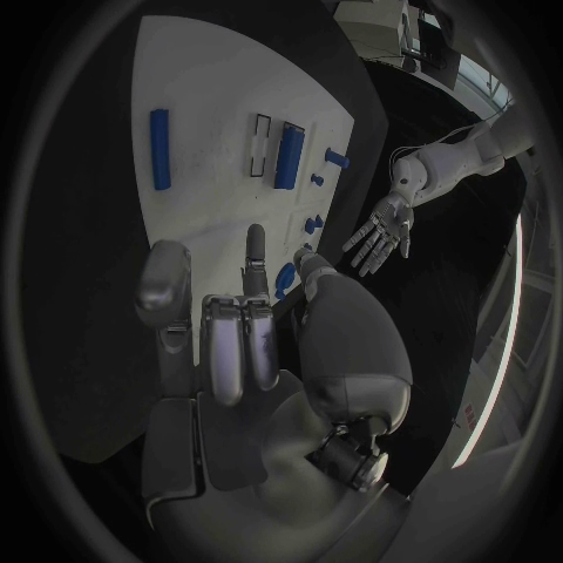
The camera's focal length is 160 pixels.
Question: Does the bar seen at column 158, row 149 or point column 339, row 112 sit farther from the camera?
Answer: point column 339, row 112

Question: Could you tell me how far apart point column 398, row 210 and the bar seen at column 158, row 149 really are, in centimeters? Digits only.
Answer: 44.7

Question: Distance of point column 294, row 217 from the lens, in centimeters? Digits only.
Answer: 28.4

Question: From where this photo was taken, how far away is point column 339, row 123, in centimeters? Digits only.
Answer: 23.8

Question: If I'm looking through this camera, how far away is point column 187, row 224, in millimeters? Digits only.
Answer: 144

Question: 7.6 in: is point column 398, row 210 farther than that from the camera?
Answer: yep

